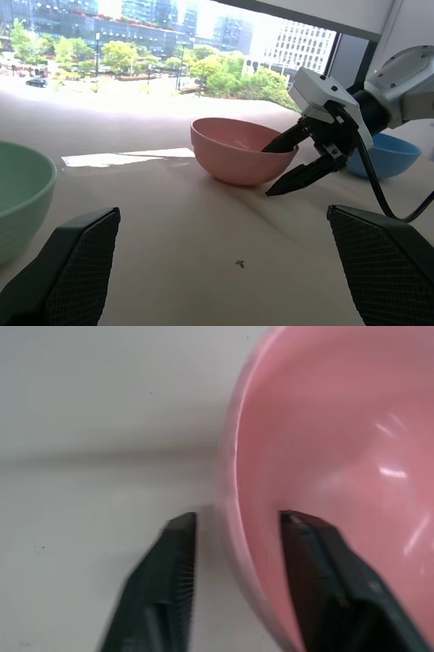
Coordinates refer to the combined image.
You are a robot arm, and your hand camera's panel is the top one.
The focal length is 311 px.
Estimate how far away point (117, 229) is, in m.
0.102
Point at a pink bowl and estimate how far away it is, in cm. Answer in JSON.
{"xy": [232, 148], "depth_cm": 29.4}
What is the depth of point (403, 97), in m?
0.290
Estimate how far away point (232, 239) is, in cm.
26.8
